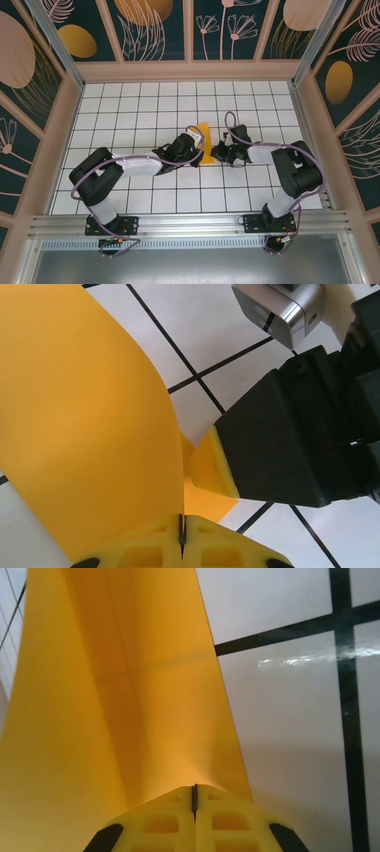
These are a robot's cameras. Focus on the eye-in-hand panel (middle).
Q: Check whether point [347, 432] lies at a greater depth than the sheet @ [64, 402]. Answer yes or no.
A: No.
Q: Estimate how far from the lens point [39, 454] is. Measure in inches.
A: Approx. 5.6 in.
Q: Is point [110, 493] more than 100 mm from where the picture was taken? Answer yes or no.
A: Yes.
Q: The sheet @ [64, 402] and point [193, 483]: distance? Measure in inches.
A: Approx. 3.6 in.
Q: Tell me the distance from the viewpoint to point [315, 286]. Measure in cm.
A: Approx. 12.5 cm.
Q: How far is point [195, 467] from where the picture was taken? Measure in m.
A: Approx. 0.150 m.
